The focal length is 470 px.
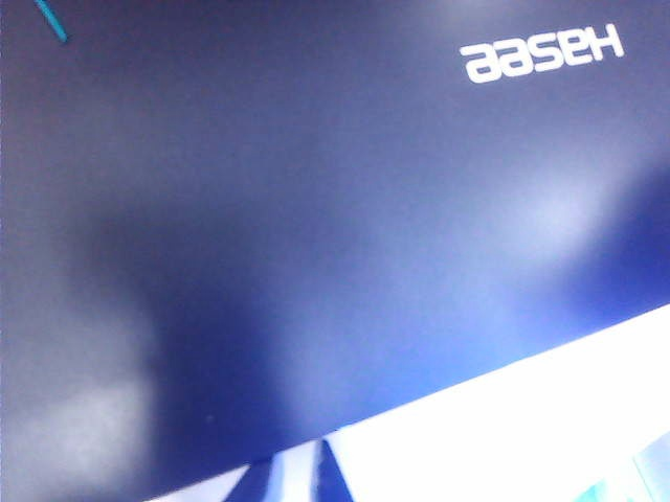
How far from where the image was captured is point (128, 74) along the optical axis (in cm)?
11.2

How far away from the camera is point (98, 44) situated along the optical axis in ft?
0.366

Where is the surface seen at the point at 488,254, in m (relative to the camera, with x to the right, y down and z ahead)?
(0.036, 0.001, 0.119)

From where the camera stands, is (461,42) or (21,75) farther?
(461,42)

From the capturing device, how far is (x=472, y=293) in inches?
4.58

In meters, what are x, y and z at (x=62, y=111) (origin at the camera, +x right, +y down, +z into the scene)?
(-0.063, -0.032, 0.107)

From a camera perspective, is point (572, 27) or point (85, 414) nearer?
point (85, 414)

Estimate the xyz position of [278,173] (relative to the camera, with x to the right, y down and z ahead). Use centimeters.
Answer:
(-1.6, -1.9, 11.5)

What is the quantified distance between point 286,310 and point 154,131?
0.169ft

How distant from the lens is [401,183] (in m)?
0.120

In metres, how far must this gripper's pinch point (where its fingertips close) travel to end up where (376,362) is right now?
0.026

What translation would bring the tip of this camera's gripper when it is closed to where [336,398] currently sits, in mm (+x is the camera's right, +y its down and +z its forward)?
(8, -5, 11)

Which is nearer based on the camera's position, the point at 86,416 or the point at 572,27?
the point at 86,416

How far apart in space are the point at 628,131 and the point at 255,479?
133 millimetres

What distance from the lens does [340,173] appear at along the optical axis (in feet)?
0.388

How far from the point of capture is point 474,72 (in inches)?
5.09

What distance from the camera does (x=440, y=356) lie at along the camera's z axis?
0.112 m

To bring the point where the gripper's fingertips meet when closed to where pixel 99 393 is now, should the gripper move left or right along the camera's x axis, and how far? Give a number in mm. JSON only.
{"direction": "left", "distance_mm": 41}

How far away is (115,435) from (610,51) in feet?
0.538

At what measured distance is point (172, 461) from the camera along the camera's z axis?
0.098 metres

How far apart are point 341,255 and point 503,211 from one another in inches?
1.71

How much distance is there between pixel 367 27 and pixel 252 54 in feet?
0.105

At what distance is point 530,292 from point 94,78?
116 millimetres

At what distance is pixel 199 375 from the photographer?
0.101 metres
